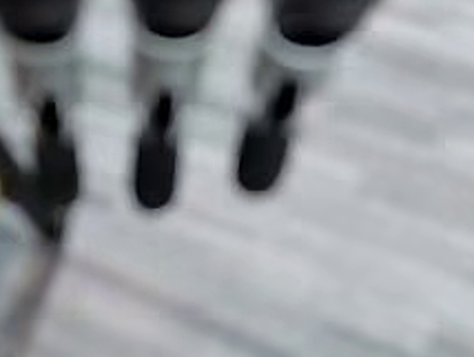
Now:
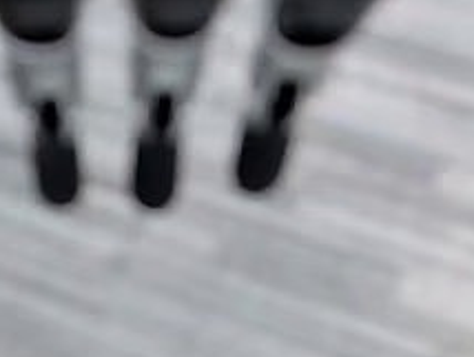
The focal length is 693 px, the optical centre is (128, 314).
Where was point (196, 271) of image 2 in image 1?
[340, 201]
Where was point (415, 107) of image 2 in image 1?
out of view
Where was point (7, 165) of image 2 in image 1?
hidden
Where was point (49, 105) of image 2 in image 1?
on the gripper
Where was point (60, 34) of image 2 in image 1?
on the gripper
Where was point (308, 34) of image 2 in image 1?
on the gripper
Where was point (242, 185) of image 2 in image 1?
on the gripper
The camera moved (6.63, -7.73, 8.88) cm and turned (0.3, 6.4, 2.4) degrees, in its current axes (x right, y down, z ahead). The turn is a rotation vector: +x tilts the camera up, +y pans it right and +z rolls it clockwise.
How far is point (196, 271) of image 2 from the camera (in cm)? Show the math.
Same point in image 1: (340, 201)
Lens distortion: small
Without the rotation = (340, 201) rotated by (-0.3, -6.4, -2.4) degrees = (253, 201)
Shift in y = 201 - 271 = -70 px
Pixels from centre = 201 - 314 = -113 px
Depth = (focal length · move down - pixels from centre · move ahead) / shift = (693 · (-7.73) - (-113) · 8.88) / (-70) = (-5356.89 - (-1003.44)) / (-70) = -4353.45 / (-70) = 62.2 cm
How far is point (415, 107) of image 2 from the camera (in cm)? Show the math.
Same point in image 1: out of view, so can't triangulate
Depth by eye ≈ 65.2 cm
